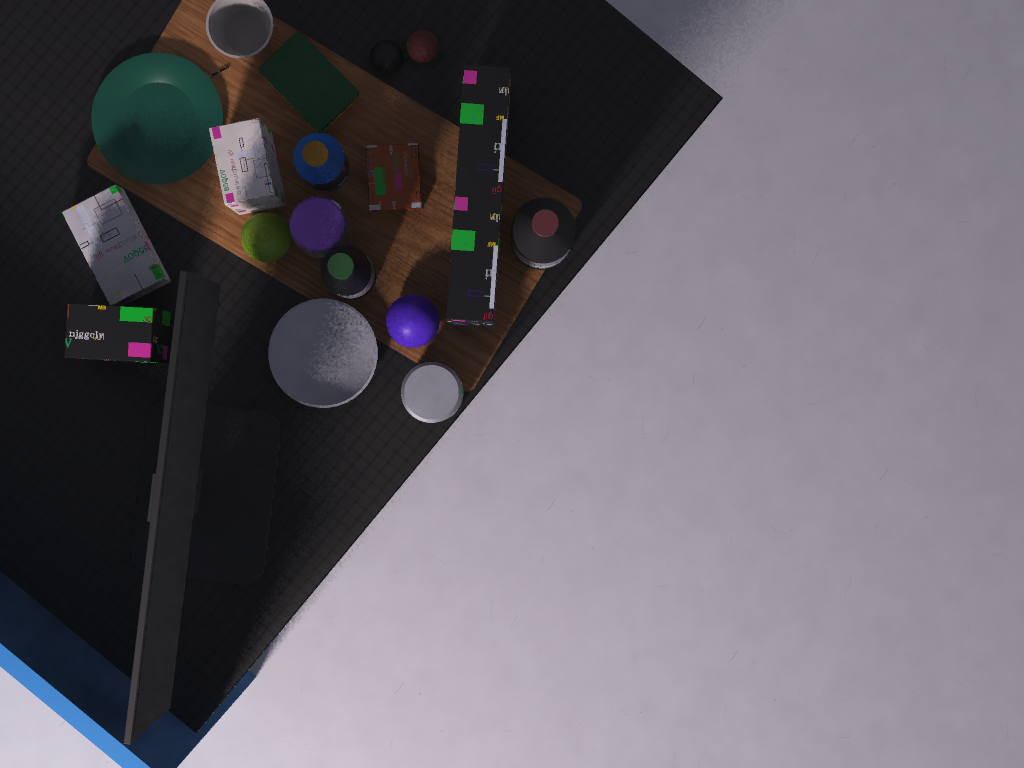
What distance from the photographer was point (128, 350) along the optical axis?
292.5cm

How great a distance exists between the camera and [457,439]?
12.411ft

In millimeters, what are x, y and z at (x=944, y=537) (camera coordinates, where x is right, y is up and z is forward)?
(664, -236, 3785)

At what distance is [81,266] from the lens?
3092 mm

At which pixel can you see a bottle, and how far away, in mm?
(542, 233), 2792 mm

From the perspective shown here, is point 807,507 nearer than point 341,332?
No

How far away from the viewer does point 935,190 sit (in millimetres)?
3788

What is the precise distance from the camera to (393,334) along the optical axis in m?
3.04

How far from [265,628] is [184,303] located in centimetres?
59.4

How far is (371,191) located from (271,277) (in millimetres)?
168

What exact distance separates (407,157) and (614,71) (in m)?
0.28

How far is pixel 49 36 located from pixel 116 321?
414 millimetres

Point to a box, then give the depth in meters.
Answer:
(117,333), 2.925 meters

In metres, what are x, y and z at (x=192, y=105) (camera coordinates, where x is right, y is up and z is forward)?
(-0.400, 0.349, 3.088)

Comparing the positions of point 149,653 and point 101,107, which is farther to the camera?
point 101,107

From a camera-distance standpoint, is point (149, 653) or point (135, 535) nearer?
point (149, 653)

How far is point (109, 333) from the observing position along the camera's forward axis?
2.92 m

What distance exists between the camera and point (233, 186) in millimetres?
2923

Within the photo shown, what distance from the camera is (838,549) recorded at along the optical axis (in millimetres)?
3785
